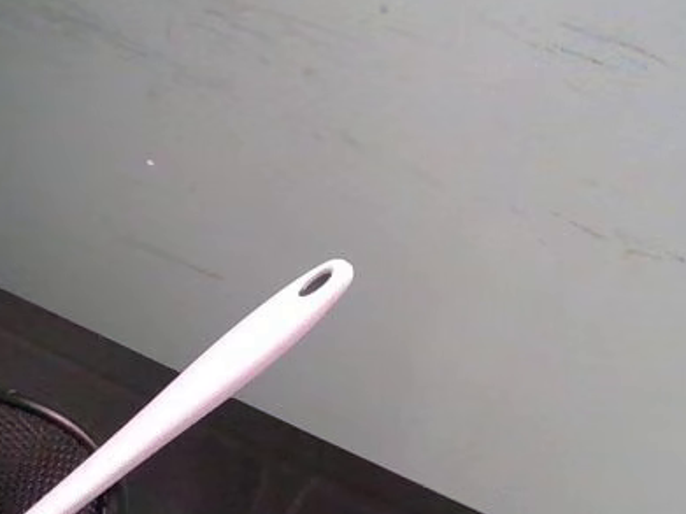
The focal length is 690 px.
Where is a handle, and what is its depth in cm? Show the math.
Pixel: (251, 346)
Opposite edges: (150, 402), (177, 434)
Size in pixels = √((177 − 150)² + (434 − 402)²) = 42 px
Real size ≈ 1.2 cm
Distance = focal length × real size / size in pixels = 690 × 1.2 / 42 = 19.7 cm
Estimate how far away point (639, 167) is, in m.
0.600
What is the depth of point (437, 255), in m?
0.681
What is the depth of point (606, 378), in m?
0.676
